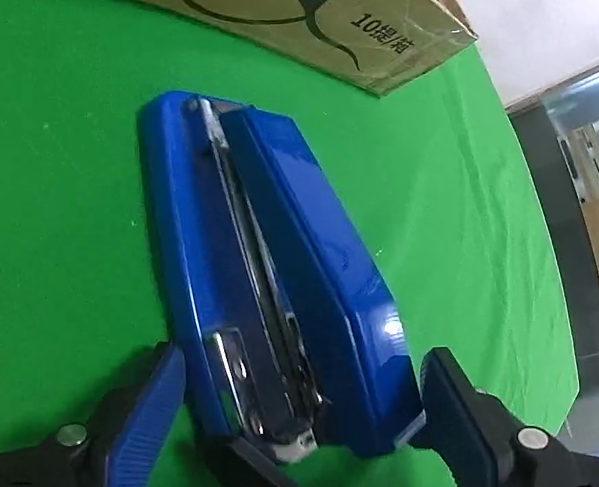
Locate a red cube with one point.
no red cube visible

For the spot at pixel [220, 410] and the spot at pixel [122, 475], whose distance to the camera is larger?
the spot at pixel [220, 410]

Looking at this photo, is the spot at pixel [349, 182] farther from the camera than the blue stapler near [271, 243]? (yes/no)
yes

